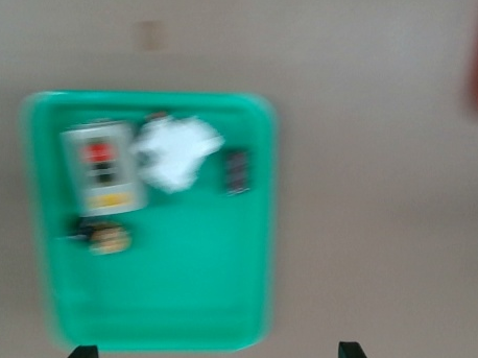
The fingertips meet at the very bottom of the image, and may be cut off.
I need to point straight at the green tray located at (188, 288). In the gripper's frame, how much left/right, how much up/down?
left by 6.7 centimeters, down by 9.0 centimeters
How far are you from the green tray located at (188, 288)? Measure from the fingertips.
38.3 centimeters
